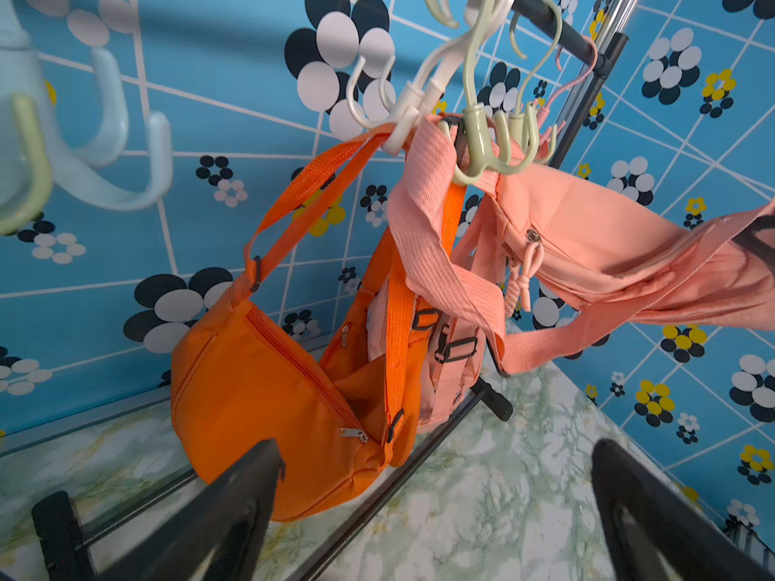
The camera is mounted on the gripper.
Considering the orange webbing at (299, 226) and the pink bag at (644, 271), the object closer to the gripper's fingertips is the orange webbing.
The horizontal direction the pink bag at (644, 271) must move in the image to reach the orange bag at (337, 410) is left.
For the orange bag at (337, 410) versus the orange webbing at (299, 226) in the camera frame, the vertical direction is down.
